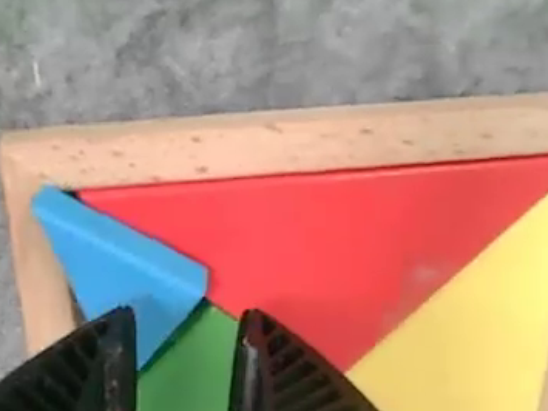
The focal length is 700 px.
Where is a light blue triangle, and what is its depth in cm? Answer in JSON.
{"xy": [118, 260], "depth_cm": 13.6}
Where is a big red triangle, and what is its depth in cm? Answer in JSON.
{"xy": [332, 254], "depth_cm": 14.5}
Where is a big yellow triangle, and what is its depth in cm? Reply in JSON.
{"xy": [471, 379], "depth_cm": 16.1}
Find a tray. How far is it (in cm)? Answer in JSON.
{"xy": [301, 136], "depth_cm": 13.5}
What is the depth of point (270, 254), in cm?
14.4
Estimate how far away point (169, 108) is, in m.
0.14
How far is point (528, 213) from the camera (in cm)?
14.5
